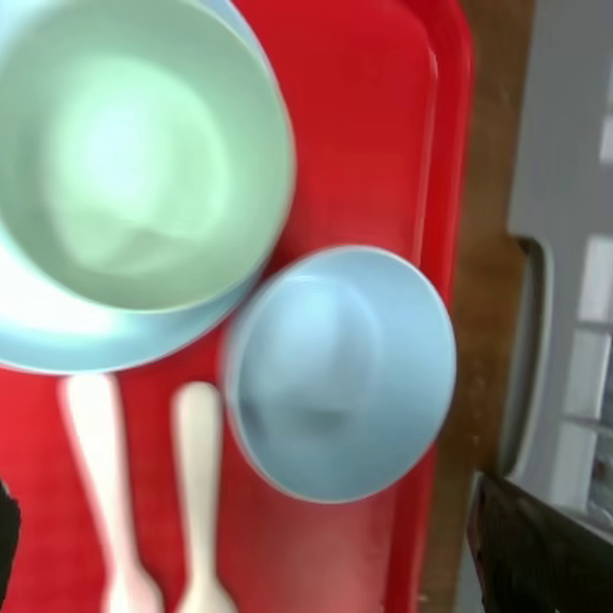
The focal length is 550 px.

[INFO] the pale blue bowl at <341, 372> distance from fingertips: 213 millimeters
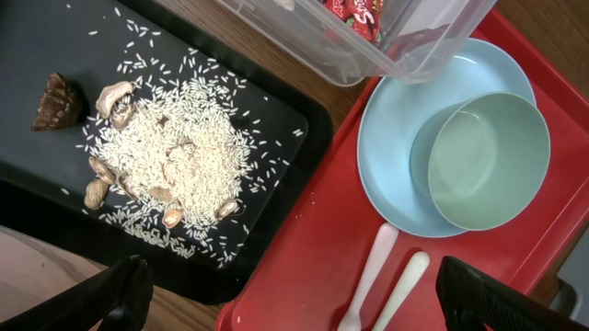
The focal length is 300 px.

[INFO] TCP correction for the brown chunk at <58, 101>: 165 millimeters to the left and 22 millimeters up
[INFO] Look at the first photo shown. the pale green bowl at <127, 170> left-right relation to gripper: Left
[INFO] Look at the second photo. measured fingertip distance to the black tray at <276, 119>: 182 millimeters
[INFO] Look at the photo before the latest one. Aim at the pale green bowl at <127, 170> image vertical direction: Up
